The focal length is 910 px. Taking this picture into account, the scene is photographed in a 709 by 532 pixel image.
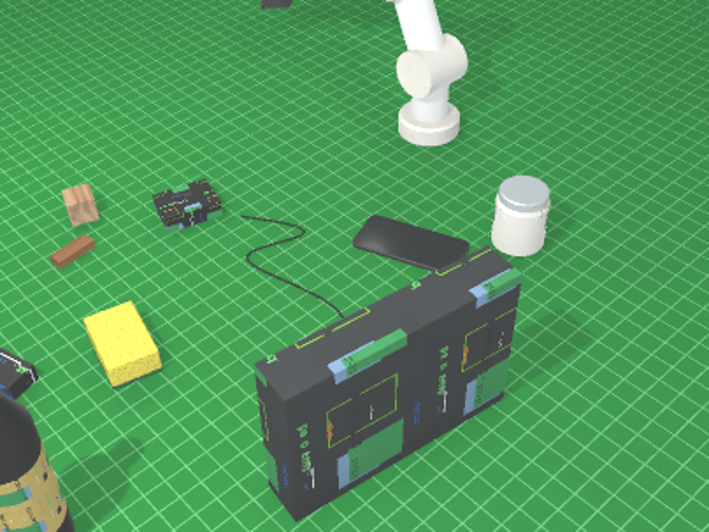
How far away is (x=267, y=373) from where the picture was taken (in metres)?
0.88

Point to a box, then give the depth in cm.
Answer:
(186, 206), 135.4 cm

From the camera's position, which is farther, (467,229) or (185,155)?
(185,155)

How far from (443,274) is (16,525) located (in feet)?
1.66

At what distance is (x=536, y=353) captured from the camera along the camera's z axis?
117.3 centimetres

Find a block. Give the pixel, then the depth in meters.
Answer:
[72,251], 1.302 meters

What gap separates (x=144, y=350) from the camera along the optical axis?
3.693ft

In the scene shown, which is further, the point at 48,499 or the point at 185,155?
the point at 185,155

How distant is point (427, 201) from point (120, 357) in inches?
21.11

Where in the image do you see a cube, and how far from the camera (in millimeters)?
[79, 204], 1347 millimeters

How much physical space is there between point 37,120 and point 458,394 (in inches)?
37.56

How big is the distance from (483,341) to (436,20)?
61.4cm

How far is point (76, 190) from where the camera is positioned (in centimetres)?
136.5

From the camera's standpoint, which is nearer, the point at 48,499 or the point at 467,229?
the point at 48,499

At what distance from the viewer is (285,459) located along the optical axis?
3.043 feet

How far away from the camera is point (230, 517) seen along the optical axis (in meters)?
1.00

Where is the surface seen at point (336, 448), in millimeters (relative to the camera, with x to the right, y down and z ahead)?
(-19, 191, 954)

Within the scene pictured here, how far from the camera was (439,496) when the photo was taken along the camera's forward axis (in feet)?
3.34

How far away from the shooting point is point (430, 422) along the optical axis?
1.04 metres

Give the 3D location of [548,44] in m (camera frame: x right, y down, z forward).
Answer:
(0.364, -0.416, 1.743)
